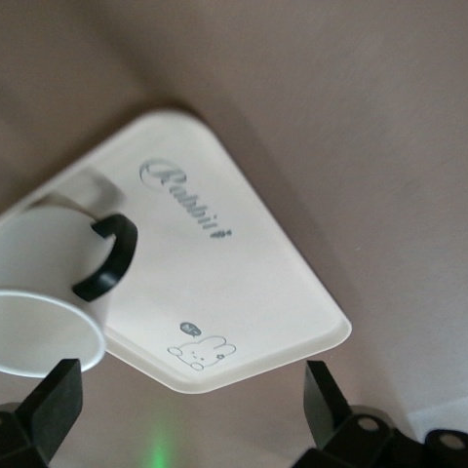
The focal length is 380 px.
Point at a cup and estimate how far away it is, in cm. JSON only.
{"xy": [25, 314], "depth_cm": 27.6}
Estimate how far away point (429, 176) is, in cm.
27.2
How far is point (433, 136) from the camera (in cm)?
25.0
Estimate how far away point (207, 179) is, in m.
0.26
